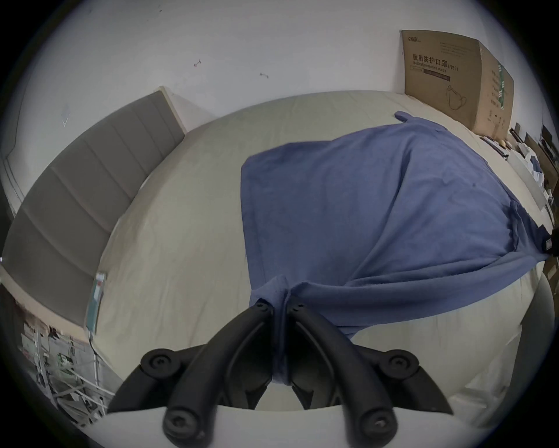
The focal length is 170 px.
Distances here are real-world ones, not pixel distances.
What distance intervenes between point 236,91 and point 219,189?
0.83 metres

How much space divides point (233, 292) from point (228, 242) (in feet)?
0.24

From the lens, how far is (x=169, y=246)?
9.47 inches

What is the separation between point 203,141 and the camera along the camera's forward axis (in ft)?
1.84

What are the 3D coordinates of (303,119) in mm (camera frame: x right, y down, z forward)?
(73, -327, 447)

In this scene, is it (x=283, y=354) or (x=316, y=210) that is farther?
(x=316, y=210)

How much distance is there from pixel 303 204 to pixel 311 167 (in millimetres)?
85

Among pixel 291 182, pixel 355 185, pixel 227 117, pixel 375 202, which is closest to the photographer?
pixel 375 202

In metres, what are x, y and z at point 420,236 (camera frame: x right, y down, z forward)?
(0.157, 0.013, 0.142)

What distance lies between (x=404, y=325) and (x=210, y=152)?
0.57m

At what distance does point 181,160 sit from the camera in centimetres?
49.6

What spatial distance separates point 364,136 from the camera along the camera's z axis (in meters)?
0.28

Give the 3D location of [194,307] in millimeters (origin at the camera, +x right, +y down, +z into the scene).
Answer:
(-101, 97, 163)

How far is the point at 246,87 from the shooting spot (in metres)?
0.72

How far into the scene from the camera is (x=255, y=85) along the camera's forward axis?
71.3 centimetres

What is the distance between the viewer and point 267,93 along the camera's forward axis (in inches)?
29.81

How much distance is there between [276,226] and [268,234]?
14 mm

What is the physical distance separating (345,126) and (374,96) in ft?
1.70

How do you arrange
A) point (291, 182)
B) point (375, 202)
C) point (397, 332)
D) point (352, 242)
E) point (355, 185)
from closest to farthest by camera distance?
point (397, 332), point (352, 242), point (375, 202), point (355, 185), point (291, 182)

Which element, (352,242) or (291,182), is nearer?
(352,242)

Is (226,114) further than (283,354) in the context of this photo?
Yes

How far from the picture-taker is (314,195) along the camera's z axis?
0.731ft

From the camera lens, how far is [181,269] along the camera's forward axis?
0.669 ft
